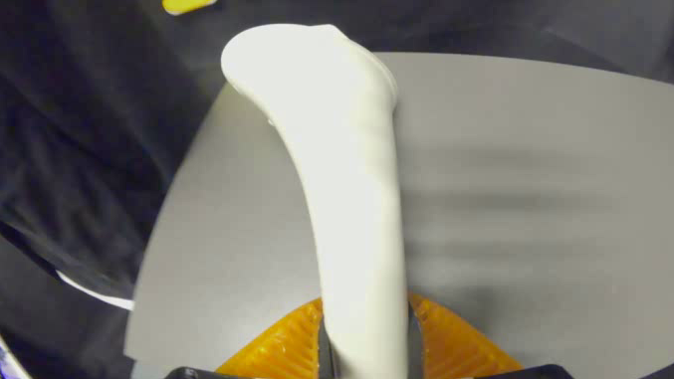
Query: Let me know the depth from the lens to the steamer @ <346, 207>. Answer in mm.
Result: roughly 125 mm
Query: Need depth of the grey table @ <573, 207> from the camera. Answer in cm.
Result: roughly 16.9 cm
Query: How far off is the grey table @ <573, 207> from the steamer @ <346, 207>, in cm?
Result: roughly 15.3 cm
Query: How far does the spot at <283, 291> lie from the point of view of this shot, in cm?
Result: roughly 17.3 cm
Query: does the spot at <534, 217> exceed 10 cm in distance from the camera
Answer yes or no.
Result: yes
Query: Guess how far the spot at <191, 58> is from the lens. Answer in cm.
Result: roughly 54.8 cm
